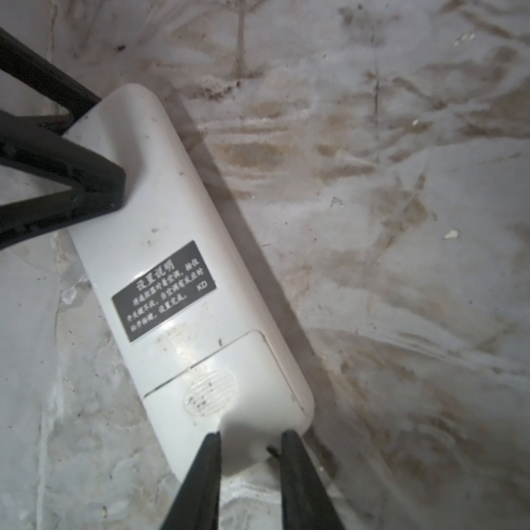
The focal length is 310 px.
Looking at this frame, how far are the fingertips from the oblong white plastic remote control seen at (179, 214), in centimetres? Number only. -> 7.3
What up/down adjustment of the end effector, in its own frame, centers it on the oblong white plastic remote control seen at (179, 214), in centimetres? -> up: 5.6
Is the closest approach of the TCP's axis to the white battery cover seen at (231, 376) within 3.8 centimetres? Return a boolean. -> true
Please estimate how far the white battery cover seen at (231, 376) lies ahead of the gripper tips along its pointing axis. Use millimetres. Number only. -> 11
